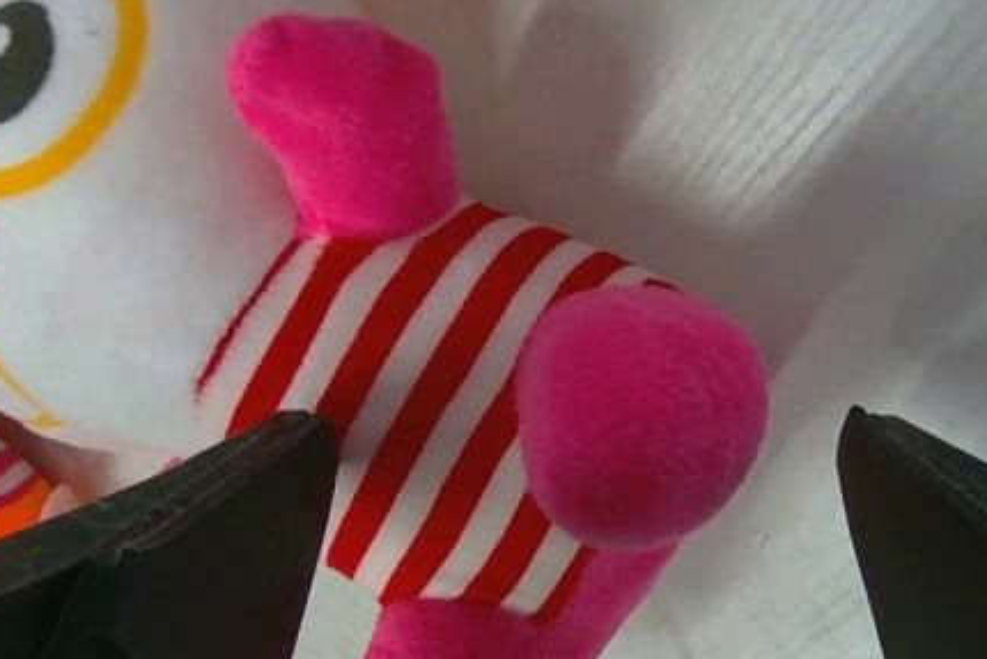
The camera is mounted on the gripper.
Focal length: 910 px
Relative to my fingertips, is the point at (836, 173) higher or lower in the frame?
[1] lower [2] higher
2
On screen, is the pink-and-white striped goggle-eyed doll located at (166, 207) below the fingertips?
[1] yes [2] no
2
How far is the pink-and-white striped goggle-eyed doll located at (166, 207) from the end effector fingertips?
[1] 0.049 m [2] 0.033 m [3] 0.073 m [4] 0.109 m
3
